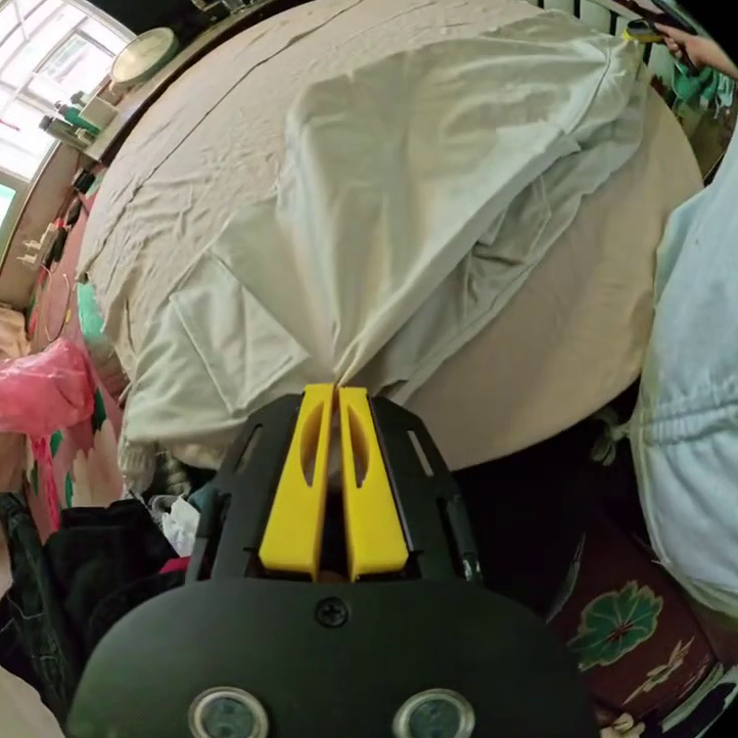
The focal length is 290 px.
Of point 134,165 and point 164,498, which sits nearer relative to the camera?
point 164,498

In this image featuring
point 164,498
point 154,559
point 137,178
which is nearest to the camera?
point 154,559

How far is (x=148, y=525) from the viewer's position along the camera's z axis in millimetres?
219

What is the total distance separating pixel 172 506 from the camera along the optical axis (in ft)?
0.983

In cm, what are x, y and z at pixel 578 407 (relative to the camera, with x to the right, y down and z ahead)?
(17.9, 2.9, 21.0)

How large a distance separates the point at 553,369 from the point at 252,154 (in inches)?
18.17

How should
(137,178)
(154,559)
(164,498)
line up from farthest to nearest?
(137,178), (164,498), (154,559)

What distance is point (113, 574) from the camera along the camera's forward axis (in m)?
0.133

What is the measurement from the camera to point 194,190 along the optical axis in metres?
0.356

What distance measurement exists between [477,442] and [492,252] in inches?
6.31

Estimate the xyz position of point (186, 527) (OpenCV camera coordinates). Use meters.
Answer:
(-0.208, 0.182, 0.256)

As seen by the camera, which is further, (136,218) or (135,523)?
(136,218)

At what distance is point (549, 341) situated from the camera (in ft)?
0.730

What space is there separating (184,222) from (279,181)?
170 mm

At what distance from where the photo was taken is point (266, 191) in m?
0.314

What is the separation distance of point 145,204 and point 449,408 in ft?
2.029

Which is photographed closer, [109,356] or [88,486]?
[109,356]

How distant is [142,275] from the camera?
1.177 feet

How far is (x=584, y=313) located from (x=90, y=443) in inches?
38.82

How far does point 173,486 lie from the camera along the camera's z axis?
1.182ft

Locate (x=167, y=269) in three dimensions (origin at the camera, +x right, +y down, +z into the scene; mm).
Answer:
(-290, -153, 343)

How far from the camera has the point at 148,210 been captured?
0.387 metres
